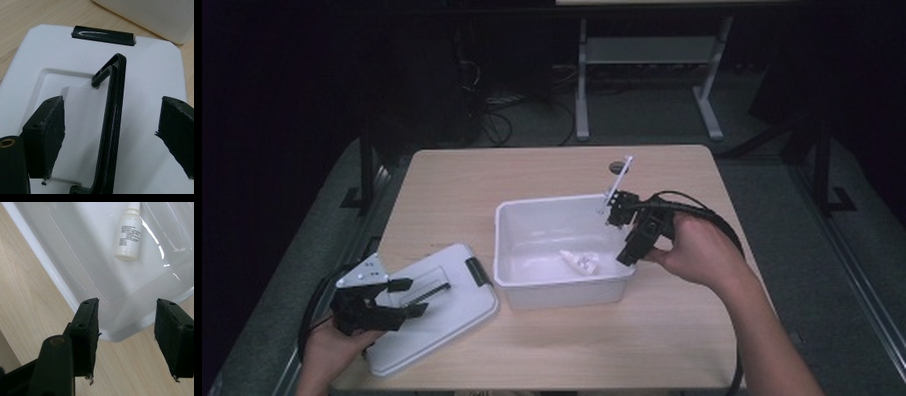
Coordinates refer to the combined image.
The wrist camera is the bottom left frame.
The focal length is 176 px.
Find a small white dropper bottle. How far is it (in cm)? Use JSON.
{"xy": [127, 240], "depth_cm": 22.3}
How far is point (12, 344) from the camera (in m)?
0.256
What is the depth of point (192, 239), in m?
0.254
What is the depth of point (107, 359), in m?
0.265
